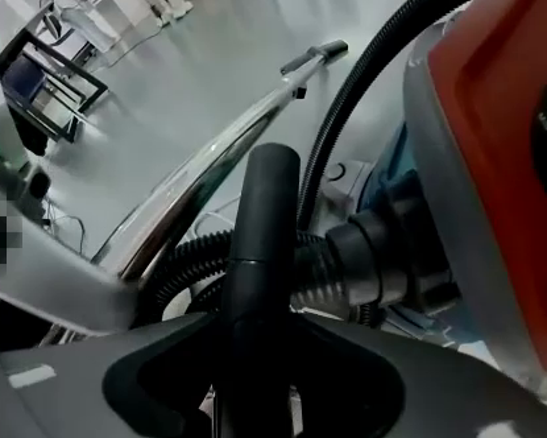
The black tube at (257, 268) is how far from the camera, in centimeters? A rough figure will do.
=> 10
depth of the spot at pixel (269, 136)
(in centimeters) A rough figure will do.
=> 52
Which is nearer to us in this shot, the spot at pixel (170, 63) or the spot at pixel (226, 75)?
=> spot at pixel (226, 75)
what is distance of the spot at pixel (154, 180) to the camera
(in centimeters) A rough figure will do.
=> 59
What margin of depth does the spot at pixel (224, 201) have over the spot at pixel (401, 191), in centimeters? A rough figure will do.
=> 38
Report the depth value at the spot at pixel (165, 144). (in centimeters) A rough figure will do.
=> 63
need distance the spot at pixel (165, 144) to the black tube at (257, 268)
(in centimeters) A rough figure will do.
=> 72
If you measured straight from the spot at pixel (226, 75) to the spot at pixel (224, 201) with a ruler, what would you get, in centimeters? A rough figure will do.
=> 57
